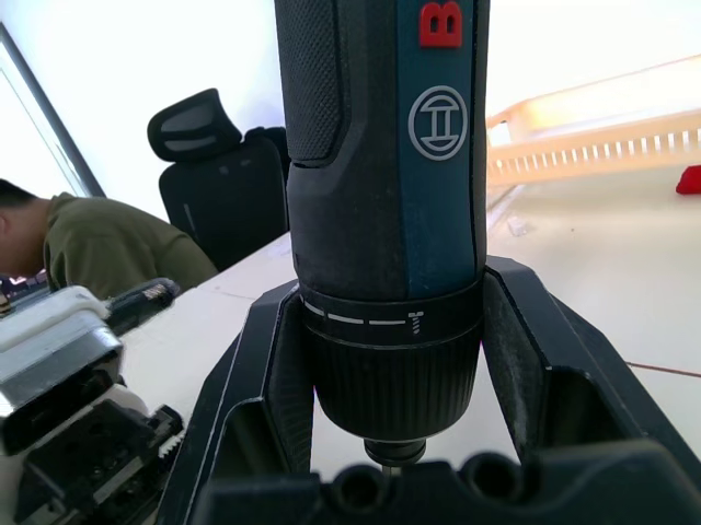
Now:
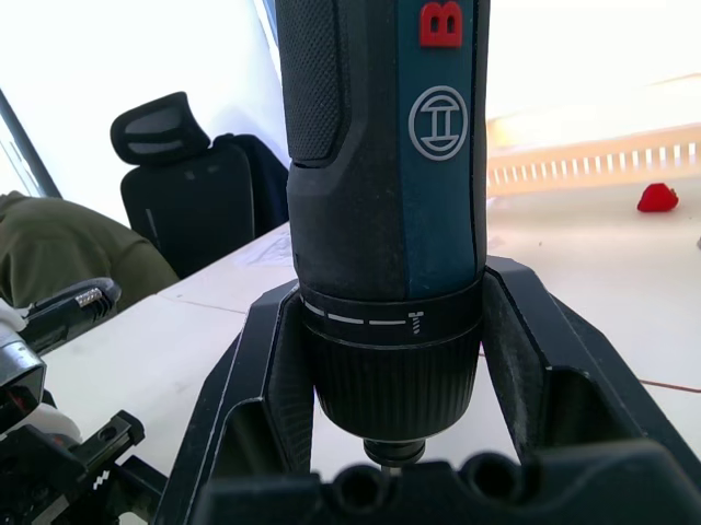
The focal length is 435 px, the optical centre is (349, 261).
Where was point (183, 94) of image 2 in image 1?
[214, 90]
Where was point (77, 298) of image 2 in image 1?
[145, 292]
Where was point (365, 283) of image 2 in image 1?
moved
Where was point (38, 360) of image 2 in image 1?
[119, 341]
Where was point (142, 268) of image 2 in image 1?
[184, 262]
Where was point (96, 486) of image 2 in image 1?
[162, 454]
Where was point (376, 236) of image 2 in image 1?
moved
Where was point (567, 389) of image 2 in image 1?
on the gripper
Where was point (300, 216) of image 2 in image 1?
on the gripper
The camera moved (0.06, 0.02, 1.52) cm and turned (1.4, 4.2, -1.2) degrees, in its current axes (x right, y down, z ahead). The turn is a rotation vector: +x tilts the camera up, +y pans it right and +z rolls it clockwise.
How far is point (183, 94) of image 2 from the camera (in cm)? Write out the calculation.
Match in image 1: (214, 90)
Lens distortion: small
With the camera's turn undone = (214, 90) rotated by (-1.4, -4.2, 1.2) degrees = (183, 95)
Parallax in y = 95 − 94 = 1 px, too small to triangulate
Depth ≈ 106.8 cm
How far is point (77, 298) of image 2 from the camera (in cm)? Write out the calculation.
Match in image 1: (145, 292)
Lens distortion: small
With the camera's turn undone = (145, 292) rotated by (-1.4, -4.2, 1.2) degrees = (103, 299)
Parallax in x = 103 − 77 = 26 px
Pixels from centre = 103 − 349 = -246 px
Depth = (focal length × move right − pixels from centre × move ahead) ÷ parallax = (435 × 0.06 − (-246) × 1.52) ÷ 26 = (26.1 − (-373.92)) ÷ 26 = 400.02 ÷ 26 = 15.4 cm
